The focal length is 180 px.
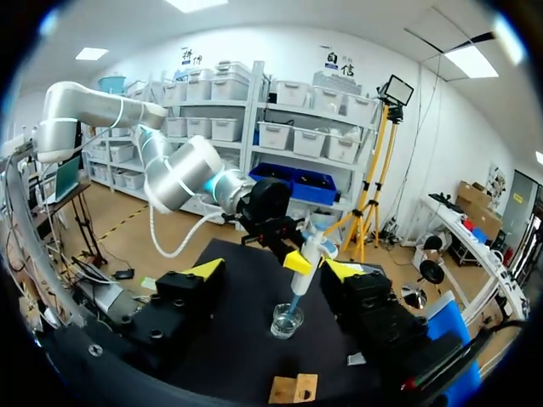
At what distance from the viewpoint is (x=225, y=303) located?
1.363 ft

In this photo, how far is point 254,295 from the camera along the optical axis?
45.9 centimetres

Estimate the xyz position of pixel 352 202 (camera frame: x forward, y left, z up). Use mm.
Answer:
(1831, -890, 5)

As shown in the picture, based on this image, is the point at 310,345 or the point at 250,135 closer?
the point at 310,345

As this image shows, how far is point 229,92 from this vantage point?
1.449m

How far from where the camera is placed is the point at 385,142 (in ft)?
5.860

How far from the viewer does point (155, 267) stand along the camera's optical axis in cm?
128.2

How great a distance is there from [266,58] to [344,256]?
2.504m

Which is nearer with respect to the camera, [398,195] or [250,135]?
[250,135]

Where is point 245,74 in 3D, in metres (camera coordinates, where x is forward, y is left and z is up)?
(1.492, 0.277, 1.330)

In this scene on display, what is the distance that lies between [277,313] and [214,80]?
188.5 cm

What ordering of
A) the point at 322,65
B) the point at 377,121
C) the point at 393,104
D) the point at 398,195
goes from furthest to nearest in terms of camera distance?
the point at 398,195 → the point at 322,65 → the point at 377,121 → the point at 393,104

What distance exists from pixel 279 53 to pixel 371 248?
8.820ft

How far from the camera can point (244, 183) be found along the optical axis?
0.365m

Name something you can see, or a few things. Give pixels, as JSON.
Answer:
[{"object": "beaker", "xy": [287, 320]}]

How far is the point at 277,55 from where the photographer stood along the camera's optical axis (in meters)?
1.625

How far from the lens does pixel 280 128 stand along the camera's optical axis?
4.746ft

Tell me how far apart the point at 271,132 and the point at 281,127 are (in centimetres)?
10.3
